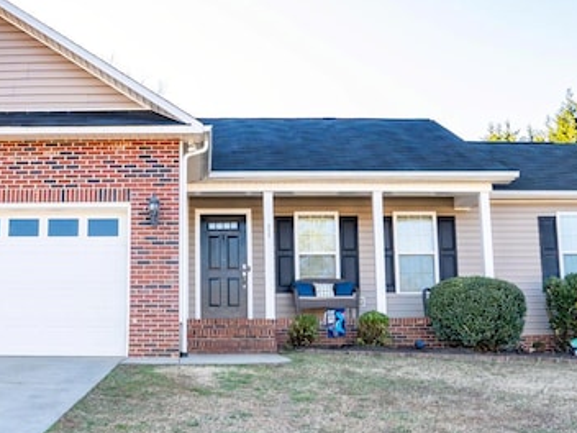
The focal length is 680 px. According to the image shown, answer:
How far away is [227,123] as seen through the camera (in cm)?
1573

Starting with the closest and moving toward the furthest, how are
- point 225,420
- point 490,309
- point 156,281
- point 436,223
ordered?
1. point 225,420
2. point 156,281
3. point 490,309
4. point 436,223

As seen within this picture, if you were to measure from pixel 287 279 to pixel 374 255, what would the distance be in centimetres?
172

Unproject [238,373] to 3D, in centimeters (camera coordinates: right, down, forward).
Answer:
(-62, 194, 832)

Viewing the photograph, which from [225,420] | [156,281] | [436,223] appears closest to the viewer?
[225,420]

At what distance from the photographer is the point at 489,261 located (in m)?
12.4

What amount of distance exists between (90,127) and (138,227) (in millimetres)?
1561

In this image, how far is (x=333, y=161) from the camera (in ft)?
42.2

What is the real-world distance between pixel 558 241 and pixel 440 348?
12.0ft

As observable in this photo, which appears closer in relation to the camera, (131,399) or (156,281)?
(131,399)

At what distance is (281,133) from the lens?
14.9 metres

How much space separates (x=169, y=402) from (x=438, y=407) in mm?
2659

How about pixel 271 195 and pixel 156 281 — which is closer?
pixel 156 281

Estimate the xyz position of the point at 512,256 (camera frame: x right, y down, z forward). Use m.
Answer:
(4.27, 0.79, 13.66)

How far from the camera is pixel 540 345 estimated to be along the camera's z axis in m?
13.0

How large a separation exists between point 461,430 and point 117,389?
3.35 metres

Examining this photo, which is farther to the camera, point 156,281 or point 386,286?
point 386,286

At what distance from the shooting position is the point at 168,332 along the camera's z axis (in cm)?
922

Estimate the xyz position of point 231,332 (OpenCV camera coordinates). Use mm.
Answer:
(-905, 1848, 10721)

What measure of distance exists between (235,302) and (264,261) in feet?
3.15

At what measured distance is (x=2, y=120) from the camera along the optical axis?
9.46 m

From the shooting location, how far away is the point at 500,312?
1151 centimetres

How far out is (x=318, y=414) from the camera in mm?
6268
